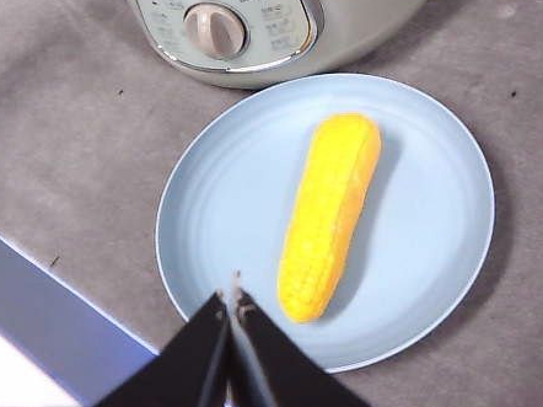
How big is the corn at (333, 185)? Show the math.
Real size ≈ 13.0 cm
Edge pixels: (292, 319), (356, 113)
Size in the image = √((356 - 292)² + (319 - 113)²) = 216 px
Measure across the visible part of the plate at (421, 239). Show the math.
Real size ≈ 19.9 cm
Edge pixels: (179, 159), (478, 268)
Size in the image = √((478 - 179)² + (268 - 159)²) = 318 px
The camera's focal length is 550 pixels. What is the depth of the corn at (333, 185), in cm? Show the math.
Depth = focal length · real size / size in the image = 550 · 13.0 / 216 = 33.1 cm
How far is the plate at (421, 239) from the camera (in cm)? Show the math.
Depth = focal length · real size / size in the image = 550 · 19.9 / 318 = 34.4 cm
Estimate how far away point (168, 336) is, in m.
0.341
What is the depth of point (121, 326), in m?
0.356
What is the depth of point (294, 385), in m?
0.087
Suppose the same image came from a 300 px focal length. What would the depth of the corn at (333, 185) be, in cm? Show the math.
Depth = focal length · real size / size in the image = 300 · 13.0 / 216 = 18.1 cm
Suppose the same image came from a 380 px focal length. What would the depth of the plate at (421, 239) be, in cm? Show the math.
Depth = focal length · real size / size in the image = 380 · 19.9 / 318 = 23.8 cm
